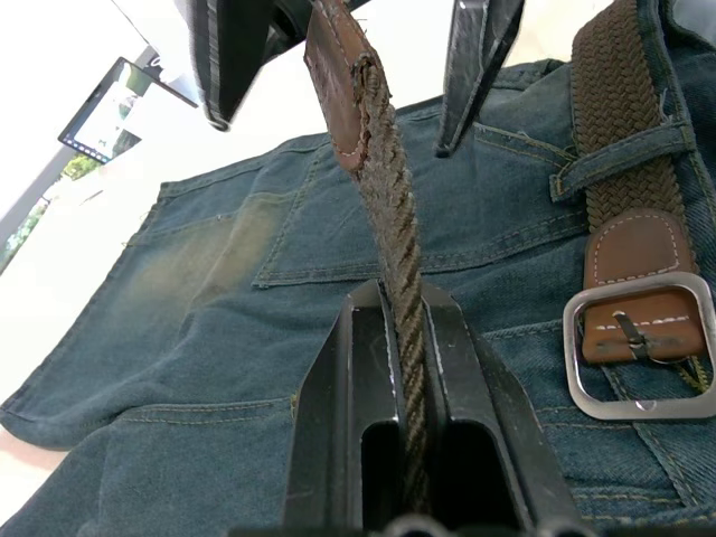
the belt at pixel (380,179) z-depth	7.3 centimeters
camera depth of point (104,486)	22.1 centimeters
